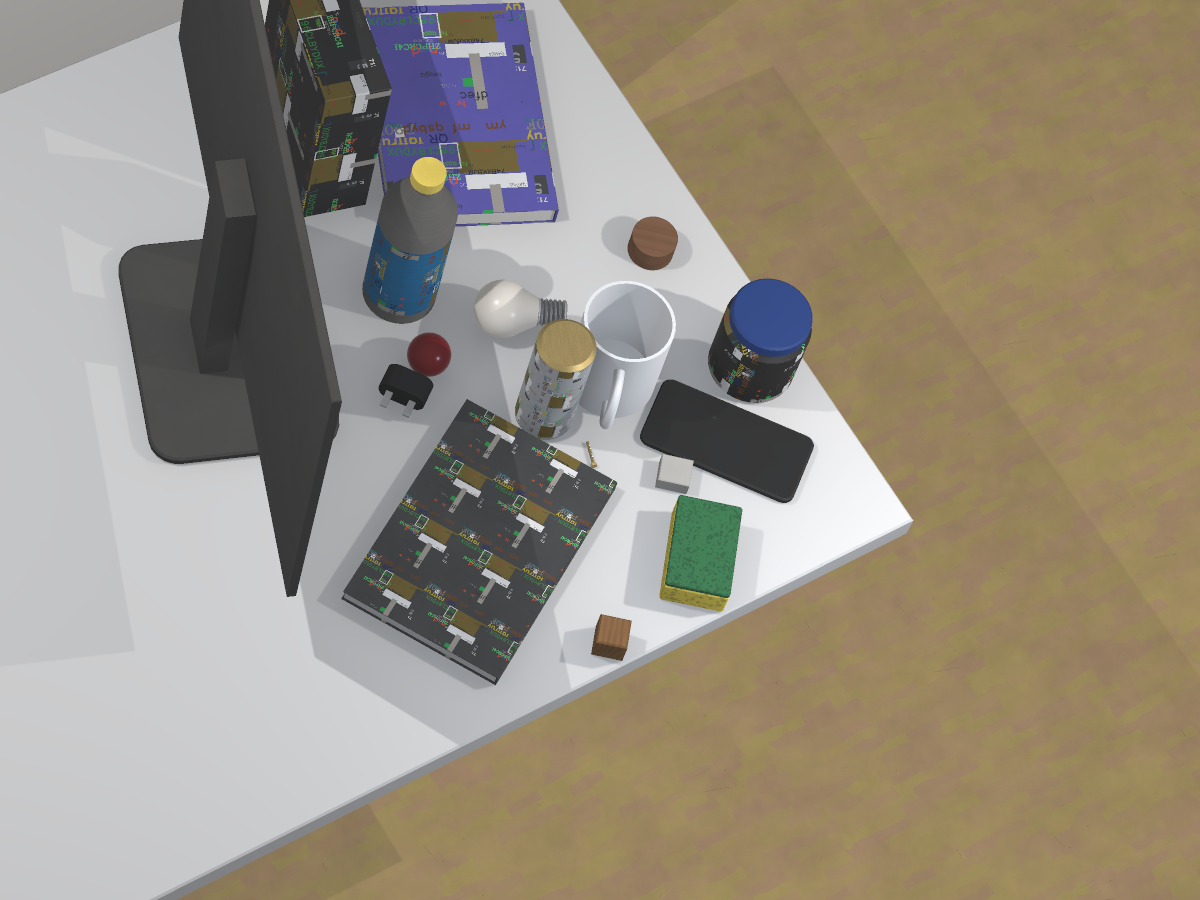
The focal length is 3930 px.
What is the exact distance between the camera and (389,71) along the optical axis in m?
3.641

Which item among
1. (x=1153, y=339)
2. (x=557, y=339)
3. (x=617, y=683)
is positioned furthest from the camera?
(x=1153, y=339)

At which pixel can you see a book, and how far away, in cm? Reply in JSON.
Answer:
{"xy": [466, 108], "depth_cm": 363.6}

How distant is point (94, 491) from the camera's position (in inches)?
134.45

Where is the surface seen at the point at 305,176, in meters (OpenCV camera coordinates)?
(-0.264, -0.245, 3.525)

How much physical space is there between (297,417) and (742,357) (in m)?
0.502

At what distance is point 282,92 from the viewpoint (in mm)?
3538

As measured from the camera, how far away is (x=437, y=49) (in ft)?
12.012

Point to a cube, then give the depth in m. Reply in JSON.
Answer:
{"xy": [611, 637], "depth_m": 3.403}

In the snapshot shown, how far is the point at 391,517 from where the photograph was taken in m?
3.435

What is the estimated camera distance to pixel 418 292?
3498 mm

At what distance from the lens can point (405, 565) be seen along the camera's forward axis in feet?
11.208

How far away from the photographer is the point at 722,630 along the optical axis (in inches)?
174.36

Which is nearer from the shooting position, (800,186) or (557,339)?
(557,339)

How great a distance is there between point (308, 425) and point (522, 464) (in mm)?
396

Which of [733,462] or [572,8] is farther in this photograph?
[572,8]

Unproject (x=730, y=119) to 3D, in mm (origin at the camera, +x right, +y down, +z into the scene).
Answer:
(158, -400, 4751)

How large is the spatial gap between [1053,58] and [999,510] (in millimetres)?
646

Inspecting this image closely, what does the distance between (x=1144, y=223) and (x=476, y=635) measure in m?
1.645
